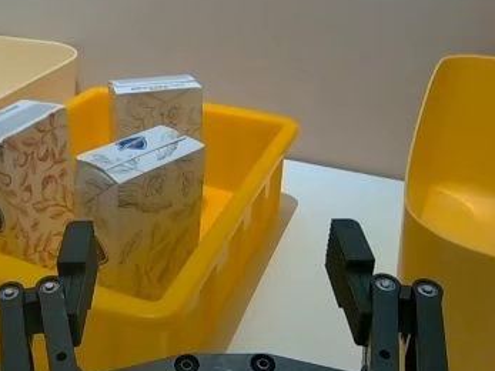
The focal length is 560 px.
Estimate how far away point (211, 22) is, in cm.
51.1
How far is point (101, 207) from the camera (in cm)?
27.4
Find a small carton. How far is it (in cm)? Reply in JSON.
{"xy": [137, 183], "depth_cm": 26.8}
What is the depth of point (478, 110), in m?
0.436
